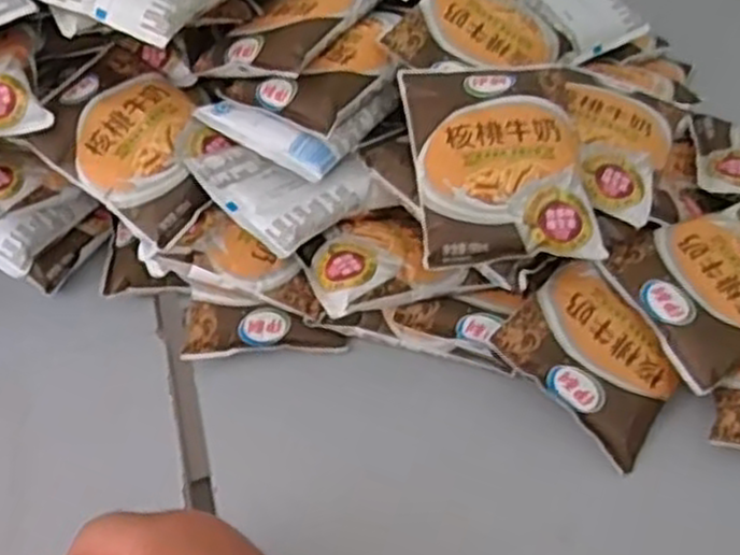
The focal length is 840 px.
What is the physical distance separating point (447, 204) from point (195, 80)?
0.203 m

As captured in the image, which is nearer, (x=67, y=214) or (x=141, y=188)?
(x=141, y=188)

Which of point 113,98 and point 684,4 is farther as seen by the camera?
point 684,4

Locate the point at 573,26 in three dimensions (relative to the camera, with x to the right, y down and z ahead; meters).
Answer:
(0.151, -0.186, 0.615)

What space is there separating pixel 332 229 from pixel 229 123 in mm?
99

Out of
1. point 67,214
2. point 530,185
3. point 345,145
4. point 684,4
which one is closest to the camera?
point 530,185

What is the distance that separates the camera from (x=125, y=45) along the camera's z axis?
1.805 ft

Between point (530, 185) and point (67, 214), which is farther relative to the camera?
point (67, 214)

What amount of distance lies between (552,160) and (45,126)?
0.297m

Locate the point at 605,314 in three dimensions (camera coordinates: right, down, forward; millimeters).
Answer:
(130, 20, 470)

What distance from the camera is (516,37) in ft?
1.743

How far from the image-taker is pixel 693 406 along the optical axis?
0.462 metres

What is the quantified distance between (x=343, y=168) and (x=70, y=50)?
203 mm

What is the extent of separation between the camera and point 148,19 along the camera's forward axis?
465 millimetres

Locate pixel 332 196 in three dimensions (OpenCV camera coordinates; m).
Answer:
(-0.022, -0.047, 0.486)

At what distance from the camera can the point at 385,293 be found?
463 mm

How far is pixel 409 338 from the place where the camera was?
1.672 feet

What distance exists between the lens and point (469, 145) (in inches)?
18.36

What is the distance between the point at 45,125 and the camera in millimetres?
496

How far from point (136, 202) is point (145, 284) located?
2.80 inches

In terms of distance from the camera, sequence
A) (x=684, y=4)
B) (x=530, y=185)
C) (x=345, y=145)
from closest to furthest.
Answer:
(x=530, y=185) < (x=345, y=145) < (x=684, y=4)

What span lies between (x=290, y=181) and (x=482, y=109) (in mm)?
120

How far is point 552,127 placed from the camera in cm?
47.2
